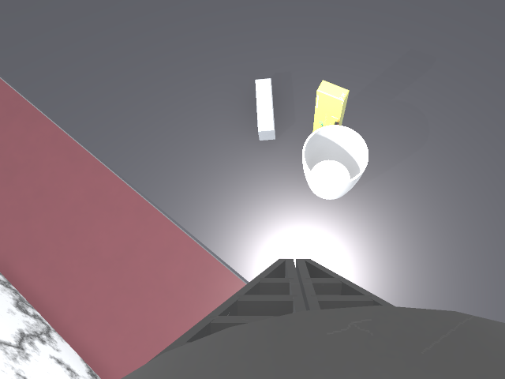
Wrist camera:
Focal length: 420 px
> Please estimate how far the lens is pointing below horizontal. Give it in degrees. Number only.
69
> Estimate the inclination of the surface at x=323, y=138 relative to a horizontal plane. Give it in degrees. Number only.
86
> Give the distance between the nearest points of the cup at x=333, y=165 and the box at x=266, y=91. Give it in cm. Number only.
4.1
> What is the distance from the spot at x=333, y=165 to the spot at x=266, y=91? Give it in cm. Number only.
9.4
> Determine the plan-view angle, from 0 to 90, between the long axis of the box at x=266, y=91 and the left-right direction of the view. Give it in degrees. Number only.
87
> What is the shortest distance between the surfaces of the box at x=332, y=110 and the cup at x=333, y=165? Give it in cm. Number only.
0.8
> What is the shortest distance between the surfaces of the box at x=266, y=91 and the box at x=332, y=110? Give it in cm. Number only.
3.5
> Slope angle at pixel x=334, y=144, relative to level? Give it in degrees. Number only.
83
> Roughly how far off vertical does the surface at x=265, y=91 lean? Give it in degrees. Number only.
90
